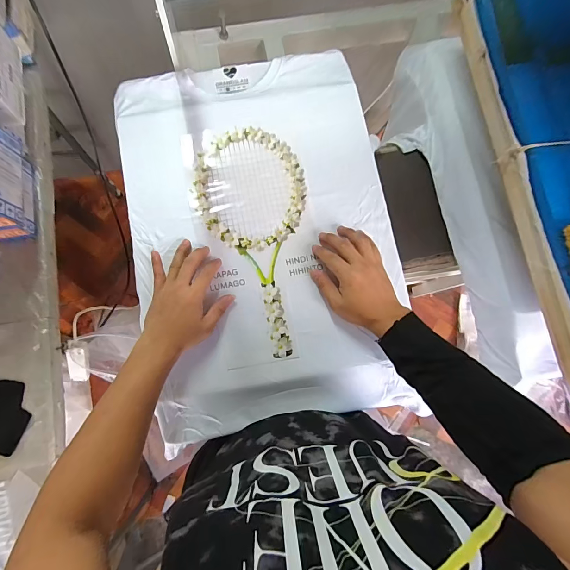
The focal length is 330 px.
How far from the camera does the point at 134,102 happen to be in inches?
21.52

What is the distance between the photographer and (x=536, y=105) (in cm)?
46.5

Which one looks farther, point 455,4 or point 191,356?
point 455,4

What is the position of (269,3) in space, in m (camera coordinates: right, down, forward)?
(-0.046, -0.734, 0.884)

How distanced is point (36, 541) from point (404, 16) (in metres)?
1.096

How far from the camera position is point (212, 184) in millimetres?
528

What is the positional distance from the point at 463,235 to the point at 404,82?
33.1cm

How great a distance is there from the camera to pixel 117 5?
78.1 centimetres

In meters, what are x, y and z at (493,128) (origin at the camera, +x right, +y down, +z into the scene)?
(0.290, -0.221, 0.506)

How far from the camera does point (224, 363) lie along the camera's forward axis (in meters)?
0.484

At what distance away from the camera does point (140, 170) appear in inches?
20.52

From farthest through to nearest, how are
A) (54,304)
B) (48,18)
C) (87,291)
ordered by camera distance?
(87,291), (48,18), (54,304)

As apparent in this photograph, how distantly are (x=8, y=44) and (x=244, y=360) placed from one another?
68.0 centimetres

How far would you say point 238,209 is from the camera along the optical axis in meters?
0.527

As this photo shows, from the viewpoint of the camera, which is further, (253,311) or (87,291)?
(87,291)

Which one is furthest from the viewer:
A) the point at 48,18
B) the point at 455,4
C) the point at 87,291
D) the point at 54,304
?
the point at 87,291

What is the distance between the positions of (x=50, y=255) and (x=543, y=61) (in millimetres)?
850

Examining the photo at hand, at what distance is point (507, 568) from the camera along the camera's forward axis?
19.2cm

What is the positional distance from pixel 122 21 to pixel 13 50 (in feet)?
1.167

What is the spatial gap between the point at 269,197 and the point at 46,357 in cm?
49.6

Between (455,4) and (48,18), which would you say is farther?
(48,18)

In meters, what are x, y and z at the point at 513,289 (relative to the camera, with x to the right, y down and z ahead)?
(0.347, 0.007, 0.548)

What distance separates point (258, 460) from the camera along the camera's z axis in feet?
1.105
